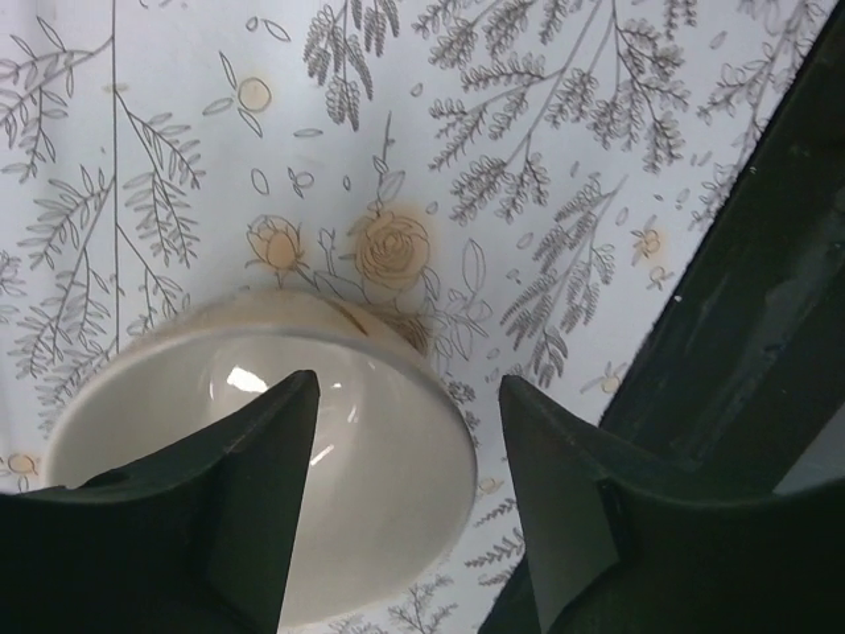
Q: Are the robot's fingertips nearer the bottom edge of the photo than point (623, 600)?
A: no
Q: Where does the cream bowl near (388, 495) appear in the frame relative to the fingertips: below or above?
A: below
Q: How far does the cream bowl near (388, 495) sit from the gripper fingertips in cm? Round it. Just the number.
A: 6
